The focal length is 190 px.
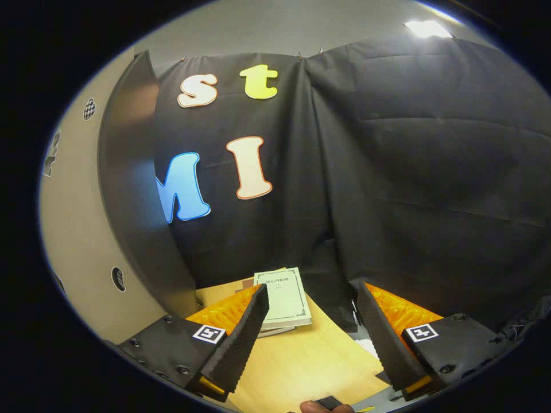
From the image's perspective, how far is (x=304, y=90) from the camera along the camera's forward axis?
0.771 m

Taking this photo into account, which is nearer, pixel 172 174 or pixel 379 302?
pixel 379 302

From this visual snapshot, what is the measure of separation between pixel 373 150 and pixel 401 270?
55.5 cm

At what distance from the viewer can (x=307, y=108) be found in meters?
0.776

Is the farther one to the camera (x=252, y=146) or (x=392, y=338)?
(x=252, y=146)

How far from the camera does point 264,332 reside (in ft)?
1.361

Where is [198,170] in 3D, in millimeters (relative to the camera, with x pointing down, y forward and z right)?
(-170, 713, -327)

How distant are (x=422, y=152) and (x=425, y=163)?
43 mm

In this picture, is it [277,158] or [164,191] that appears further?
[277,158]

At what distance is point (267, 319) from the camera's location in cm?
39.3

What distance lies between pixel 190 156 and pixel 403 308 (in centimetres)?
80.7

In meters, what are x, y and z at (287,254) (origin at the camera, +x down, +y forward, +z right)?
(0.278, 0.898, 0.054)

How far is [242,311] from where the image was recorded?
0.104 meters

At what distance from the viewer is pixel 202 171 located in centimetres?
72.0

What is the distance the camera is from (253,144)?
0.783m

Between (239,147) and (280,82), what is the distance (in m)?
0.483

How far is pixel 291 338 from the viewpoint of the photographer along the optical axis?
0.402m

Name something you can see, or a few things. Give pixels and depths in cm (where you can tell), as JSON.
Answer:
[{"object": "wooden table", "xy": [311, 361]}, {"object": "cabinet door", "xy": [133, 201]}, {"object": "book", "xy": [283, 297], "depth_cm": 46.6}]
